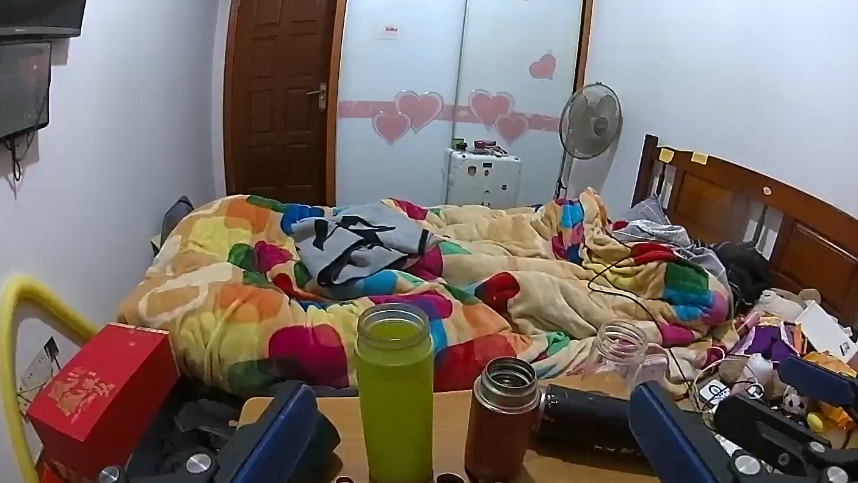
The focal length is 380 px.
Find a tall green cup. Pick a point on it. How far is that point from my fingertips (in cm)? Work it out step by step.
Where the fingertips would meet: pixel (472, 375), depth ≈ 13.1 cm
Tall green cup: pixel (392, 346), depth ≈ 26.1 cm
Forward = object depth - fingertip depth = 26.1 - 13.1 = 13.0 cm
Right of the fingertips ≈ -5.7 cm
Down from the fingertips ≈ 1.5 cm
Straight-line distance = √(forward² + right² + down²) = √(13.0² + (-5.7)² + 1.5²) = 14.3 cm
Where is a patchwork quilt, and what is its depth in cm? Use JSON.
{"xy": [525, 283], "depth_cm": 80.1}
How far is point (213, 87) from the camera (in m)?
2.02
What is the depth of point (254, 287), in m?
0.63
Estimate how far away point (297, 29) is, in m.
2.06
